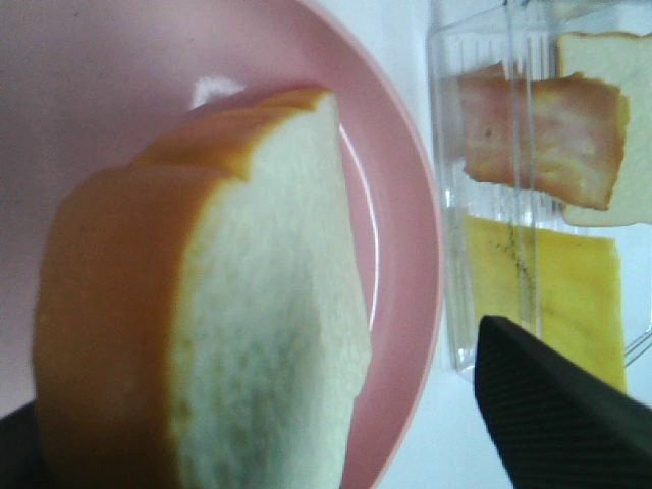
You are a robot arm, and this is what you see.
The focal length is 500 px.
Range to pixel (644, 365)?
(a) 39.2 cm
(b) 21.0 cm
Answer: a
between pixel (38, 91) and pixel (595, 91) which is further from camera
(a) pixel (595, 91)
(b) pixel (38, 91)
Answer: a
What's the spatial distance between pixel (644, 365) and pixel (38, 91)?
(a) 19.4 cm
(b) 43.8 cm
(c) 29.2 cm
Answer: b
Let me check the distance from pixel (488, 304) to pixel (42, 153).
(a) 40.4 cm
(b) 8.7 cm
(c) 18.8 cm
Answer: c
